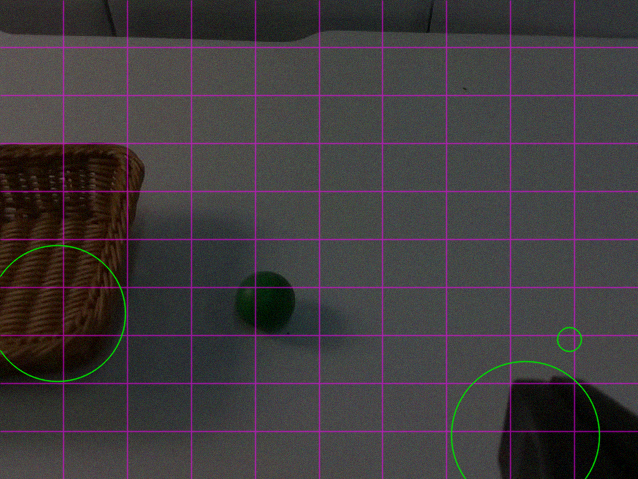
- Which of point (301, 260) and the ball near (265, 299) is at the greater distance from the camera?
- point (301, 260)
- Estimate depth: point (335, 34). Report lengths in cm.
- approx. 73.6 centimetres
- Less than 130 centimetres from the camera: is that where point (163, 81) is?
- yes
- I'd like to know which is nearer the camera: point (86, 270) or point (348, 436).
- point (348, 436)
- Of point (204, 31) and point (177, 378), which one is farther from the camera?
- point (204, 31)
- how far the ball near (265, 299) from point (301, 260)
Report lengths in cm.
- approx. 8.1 centimetres
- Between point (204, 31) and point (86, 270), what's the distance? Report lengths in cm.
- approx. 44.1 centimetres
